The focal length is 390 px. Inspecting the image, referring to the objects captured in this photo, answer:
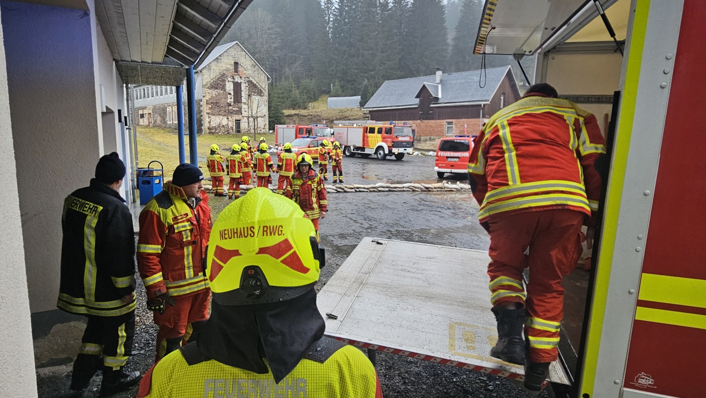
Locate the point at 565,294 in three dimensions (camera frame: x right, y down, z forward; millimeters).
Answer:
(2195, 989, 4269)

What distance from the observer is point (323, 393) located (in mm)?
1170

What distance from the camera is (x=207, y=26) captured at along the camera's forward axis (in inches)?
218

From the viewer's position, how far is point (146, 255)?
10.0 ft

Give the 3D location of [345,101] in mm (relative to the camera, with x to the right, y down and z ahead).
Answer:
(-1195, -13670, 54237)

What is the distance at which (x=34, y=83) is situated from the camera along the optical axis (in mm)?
3540

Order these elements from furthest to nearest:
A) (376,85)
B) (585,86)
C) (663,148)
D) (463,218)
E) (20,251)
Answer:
1. (376,85)
2. (463,218)
3. (585,86)
4. (663,148)
5. (20,251)

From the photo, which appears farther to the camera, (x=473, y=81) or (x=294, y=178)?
(x=473, y=81)

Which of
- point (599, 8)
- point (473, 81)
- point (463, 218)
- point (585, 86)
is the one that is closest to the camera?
point (599, 8)

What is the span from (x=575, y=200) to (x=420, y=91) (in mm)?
41415

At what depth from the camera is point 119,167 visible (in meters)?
3.09

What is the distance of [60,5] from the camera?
3425 millimetres

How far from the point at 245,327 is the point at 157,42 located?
6.55 meters

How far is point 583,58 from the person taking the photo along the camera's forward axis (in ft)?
15.3

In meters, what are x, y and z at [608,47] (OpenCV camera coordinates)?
(2.87, -1.72, 4.56)

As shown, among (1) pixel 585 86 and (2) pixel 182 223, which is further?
(1) pixel 585 86

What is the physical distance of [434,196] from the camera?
545 inches

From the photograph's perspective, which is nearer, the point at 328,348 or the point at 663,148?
the point at 328,348

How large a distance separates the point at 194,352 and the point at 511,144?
203 centimetres

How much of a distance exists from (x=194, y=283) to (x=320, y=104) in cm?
5706

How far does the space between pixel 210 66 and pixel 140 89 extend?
635 centimetres

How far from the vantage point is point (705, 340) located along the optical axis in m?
1.92

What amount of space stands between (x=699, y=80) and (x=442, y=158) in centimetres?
1611
